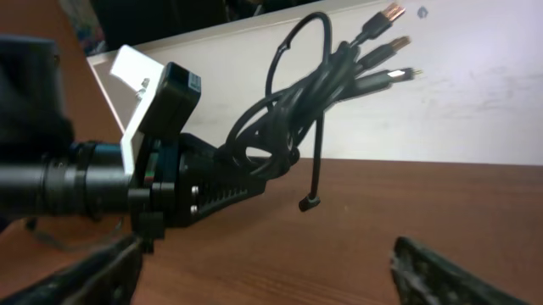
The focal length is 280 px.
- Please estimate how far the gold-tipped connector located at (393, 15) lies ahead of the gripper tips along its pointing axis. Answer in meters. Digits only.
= 0.171
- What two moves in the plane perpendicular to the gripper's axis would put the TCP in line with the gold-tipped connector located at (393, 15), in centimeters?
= 9.7 right and 7.9 up
